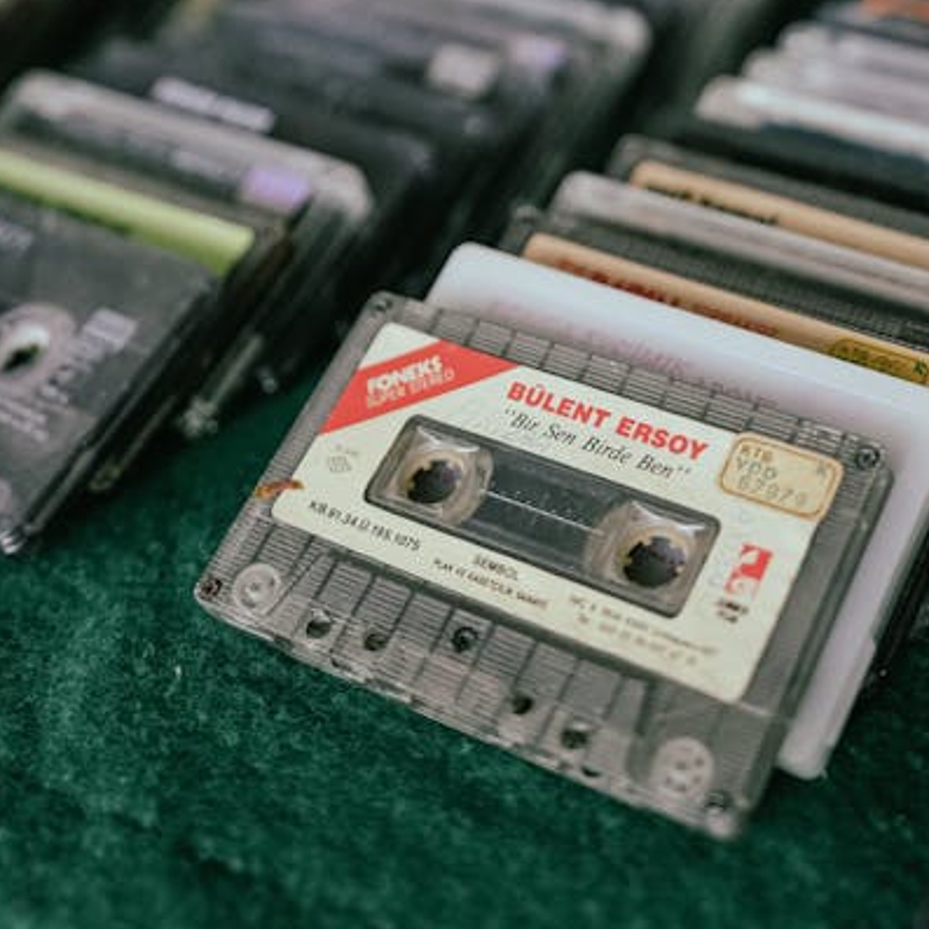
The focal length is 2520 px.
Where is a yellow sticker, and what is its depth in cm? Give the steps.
Location: (782, 476)
Opposite edges: (726, 462), (836, 490)
Span in pixels = sqrt((836 - 726)^2 + (490 - 462)^2) = 114 px
True span: about 1.9 cm
Depth = focal length * true span / span in pixels = 2520 * 1.9 / 114 = 42.0 cm
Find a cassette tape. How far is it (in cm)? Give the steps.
Location: (558, 555)
Opposite edges: (267, 476), (829, 630)
Span in pixels = sqrt((829 - 267)^2 + (630 - 476)^2) = 583 px
True span: about 10.1 cm
Depth = focal length * true span / span in pixels = 2520 * 10.1 / 583 = 43.7 cm
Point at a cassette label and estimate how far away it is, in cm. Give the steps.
Location: (567, 506)
Opposite edges: (324, 431), (796, 576)
Span in pixels = sqrt((796 - 324)^2 + (576 - 431)^2) = 494 px
True span: about 8.6 cm
Depth = focal length * true span / span in pixels = 2520 * 8.6 / 494 = 43.9 cm
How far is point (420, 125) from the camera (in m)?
0.54
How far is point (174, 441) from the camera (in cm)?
51.3
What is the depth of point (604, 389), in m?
0.45
